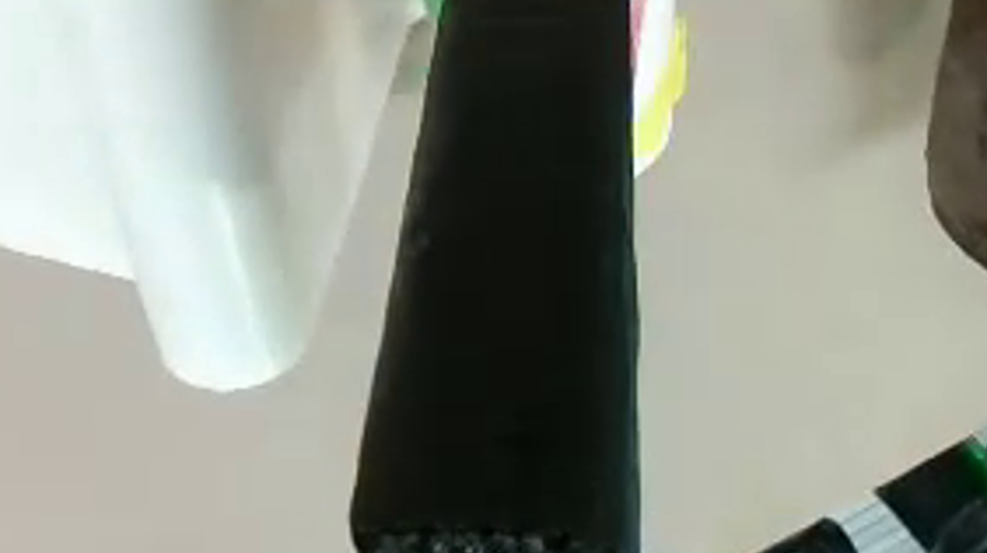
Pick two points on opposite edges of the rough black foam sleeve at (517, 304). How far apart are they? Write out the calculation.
True span: about 1.9 cm
Endpoints: (390, 304), (635, 304)
Span in pixels = 635 - 390 = 245 px
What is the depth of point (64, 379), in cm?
30.6
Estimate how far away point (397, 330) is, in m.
0.094
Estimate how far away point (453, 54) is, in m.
0.115
